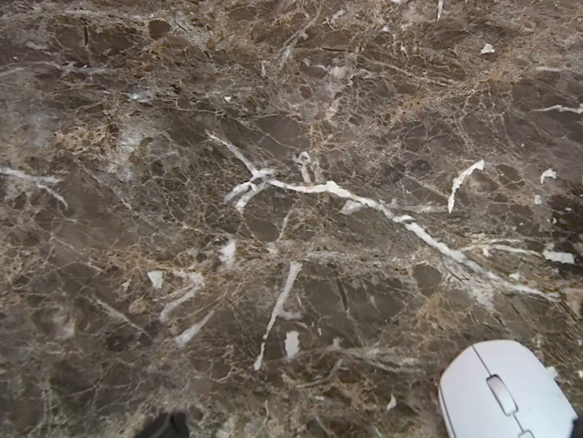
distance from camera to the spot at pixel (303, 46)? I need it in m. 0.285
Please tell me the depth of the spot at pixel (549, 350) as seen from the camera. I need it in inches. 7.4
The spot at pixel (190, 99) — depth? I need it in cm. 28.0
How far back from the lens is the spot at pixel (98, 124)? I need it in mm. 282
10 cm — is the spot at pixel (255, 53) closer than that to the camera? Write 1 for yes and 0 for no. 0
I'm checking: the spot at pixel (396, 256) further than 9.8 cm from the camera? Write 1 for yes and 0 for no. 1
